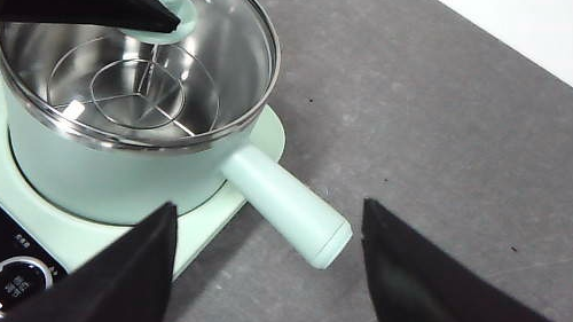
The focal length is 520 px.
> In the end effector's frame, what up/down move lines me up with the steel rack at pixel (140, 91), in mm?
50 millimetres down
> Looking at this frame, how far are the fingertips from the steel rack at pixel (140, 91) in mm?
approx. 239 millimetres
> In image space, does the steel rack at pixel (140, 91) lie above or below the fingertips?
above
